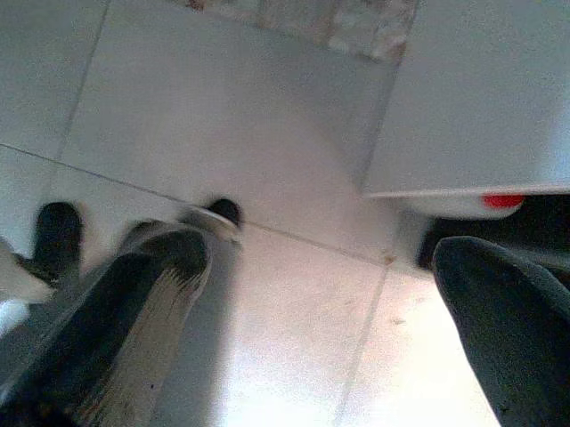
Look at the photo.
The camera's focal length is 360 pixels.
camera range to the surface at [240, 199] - 62.1 cm
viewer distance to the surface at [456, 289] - 9.1 cm
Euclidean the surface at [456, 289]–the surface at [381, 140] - 53.9 cm
